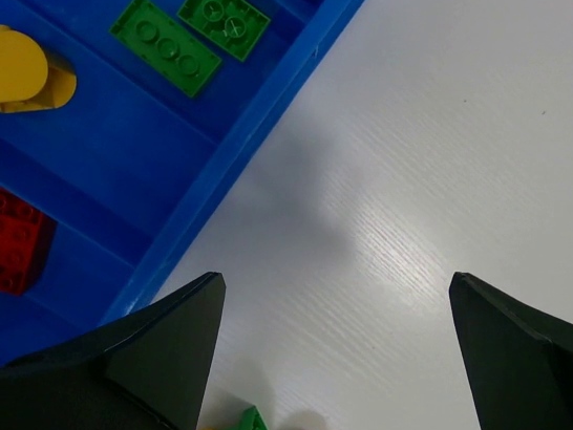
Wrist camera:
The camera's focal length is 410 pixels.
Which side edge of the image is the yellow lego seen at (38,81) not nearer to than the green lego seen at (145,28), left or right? right
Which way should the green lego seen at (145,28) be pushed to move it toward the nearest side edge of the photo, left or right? left
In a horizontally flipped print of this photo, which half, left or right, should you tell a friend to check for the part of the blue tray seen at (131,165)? right
